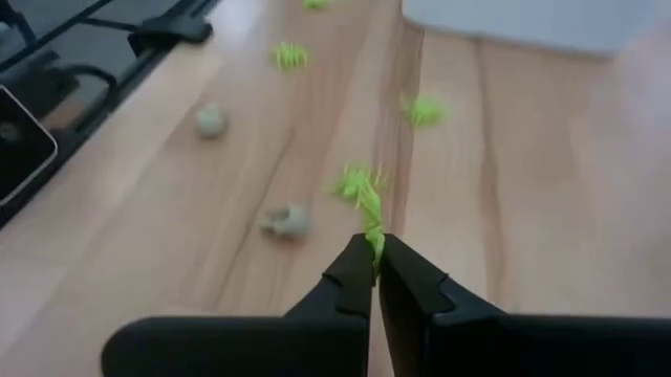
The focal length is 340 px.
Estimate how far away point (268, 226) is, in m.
0.157
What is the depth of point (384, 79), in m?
0.239
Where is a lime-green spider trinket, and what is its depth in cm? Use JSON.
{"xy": [289, 52], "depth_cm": 25.0}
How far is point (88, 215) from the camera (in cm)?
16.3
